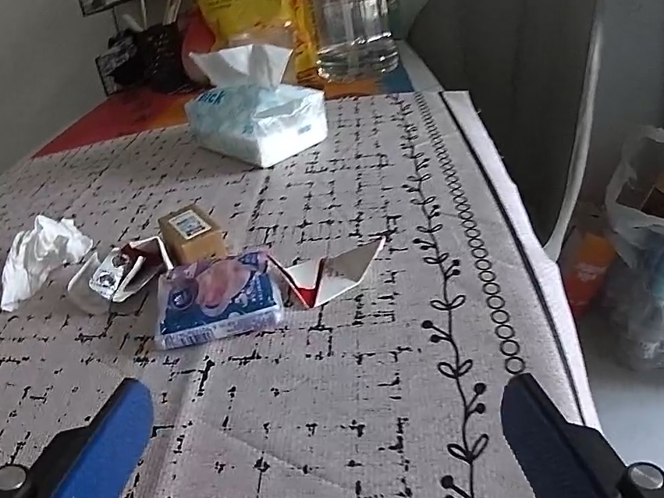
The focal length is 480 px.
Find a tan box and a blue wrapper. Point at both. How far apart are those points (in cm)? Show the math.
Tan box: pixel (190, 232), depth ≈ 31.7 cm
Blue wrapper: pixel (218, 300), depth ≈ 26.2 cm
Offset in the image plane ≈ 5.0 cm
Depth offset = 31.7 − 26.2 = 5.5 cm
Straight-line distance = √(offset in the image plane² + depth offset²) = √(5.0² + 5.5²) = 7.4 cm
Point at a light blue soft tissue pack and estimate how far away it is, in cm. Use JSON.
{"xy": [258, 118], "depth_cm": 43.5}
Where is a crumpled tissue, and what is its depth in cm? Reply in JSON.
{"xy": [38, 257], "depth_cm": 33.6}
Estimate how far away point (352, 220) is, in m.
0.351
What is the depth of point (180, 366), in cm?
25.3
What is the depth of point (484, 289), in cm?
26.8
